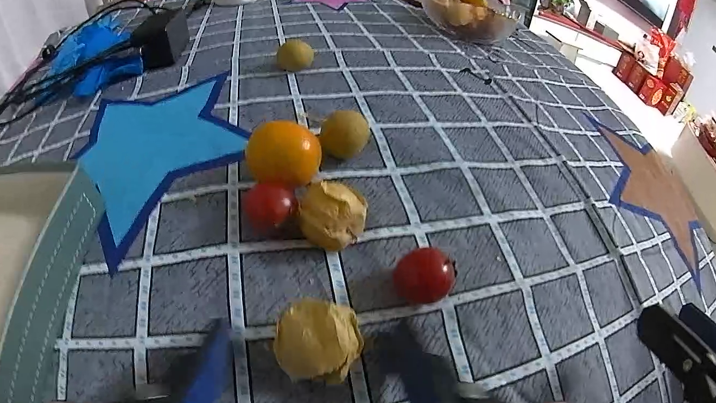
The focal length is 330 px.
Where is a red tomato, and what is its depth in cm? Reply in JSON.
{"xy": [425, 275], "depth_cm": 12.1}
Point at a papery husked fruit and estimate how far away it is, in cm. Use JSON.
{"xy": [318, 348], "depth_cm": 10.1}
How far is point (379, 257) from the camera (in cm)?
14.4
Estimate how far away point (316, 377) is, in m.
0.105
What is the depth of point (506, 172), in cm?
17.6
